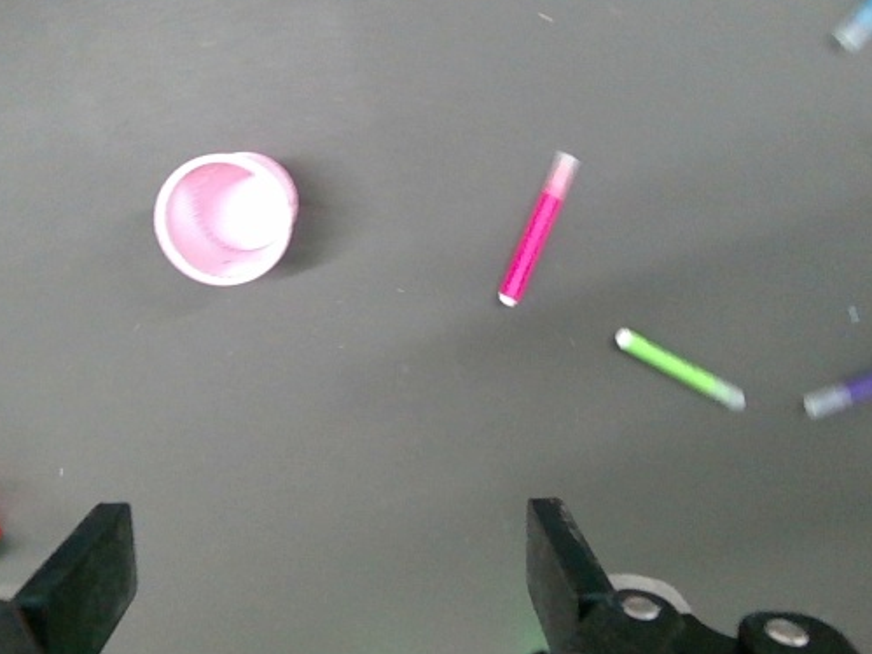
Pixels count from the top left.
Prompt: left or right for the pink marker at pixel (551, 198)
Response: right

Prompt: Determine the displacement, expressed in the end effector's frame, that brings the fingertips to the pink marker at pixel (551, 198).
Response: right by 6 in; up by 4 in; forward by 16 in

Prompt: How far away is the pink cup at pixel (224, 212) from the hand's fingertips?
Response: about 17 in

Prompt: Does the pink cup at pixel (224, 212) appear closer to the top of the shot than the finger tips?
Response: yes

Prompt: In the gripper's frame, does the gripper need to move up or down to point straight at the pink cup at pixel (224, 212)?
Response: up

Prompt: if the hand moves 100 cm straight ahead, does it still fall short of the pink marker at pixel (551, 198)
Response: no

